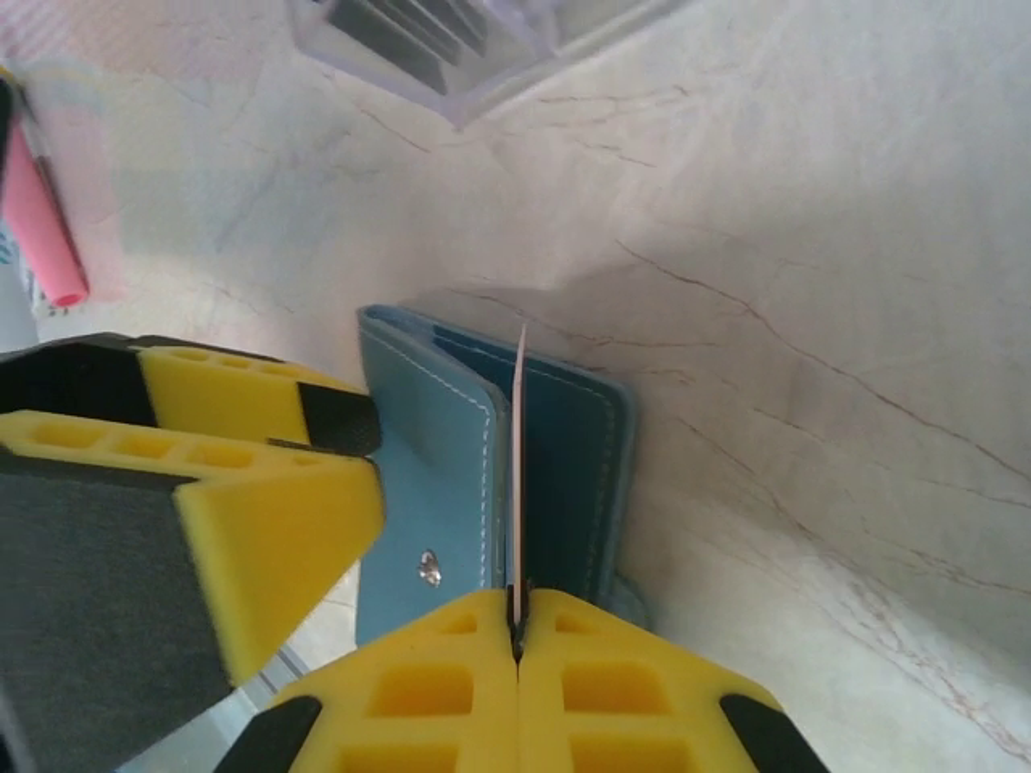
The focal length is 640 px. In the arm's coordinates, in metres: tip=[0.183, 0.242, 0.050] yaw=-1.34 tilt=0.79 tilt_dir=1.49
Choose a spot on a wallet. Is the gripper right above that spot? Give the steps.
Wallet: pixel (556, 467)
Going straight down, the gripper lands at: (668, 533)
Error right in the image ≈ -0.025 m
Error up in the image ≈ 0.009 m
Image right, in the arm's axes = (cos(yaw), sin(yaw)) = (cos(-1.34), sin(-1.34)) = (0.229, -0.973)
Image up, in the arm's axes = (-sin(yaw), cos(yaw)) = (0.973, 0.229)
Move = error right · image right + error up · image up = -0.025 · (0.229, -0.973) + 0.009 · (0.973, 0.229) = (0.003, 0.026) m
Goal = tip + move = (0.183, 0.242) + (0.003, 0.026) = (0.186, 0.268) m
Distance to move = √(0.003² + 0.026²) = 0.026 m
Lined up (within 0.02 m)? 0.026 ≥ 0.02, so no
